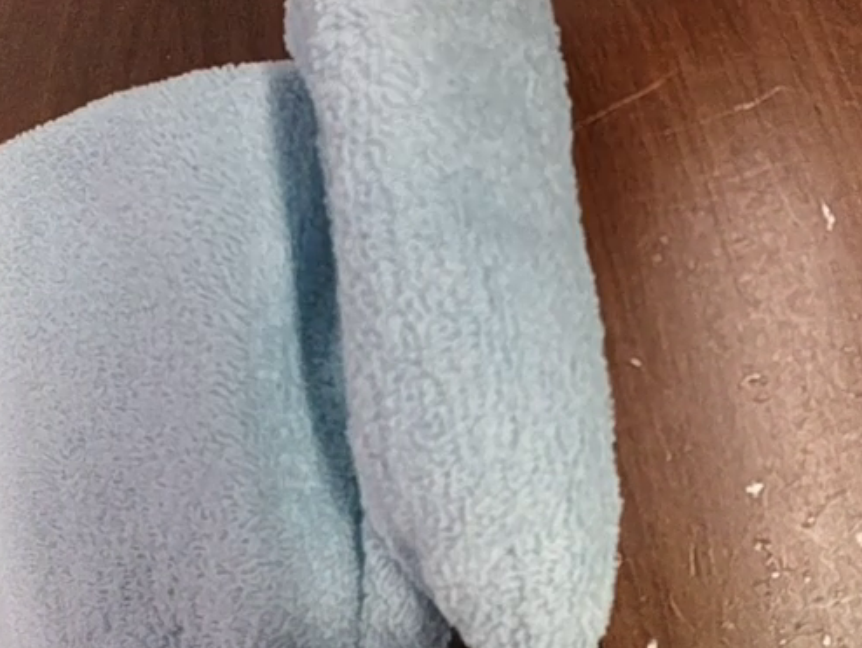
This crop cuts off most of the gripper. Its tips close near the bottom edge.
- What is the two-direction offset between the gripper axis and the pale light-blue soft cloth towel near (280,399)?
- Left by 46 mm, then up by 35 mm
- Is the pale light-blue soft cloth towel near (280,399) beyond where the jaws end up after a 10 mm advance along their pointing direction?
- Yes
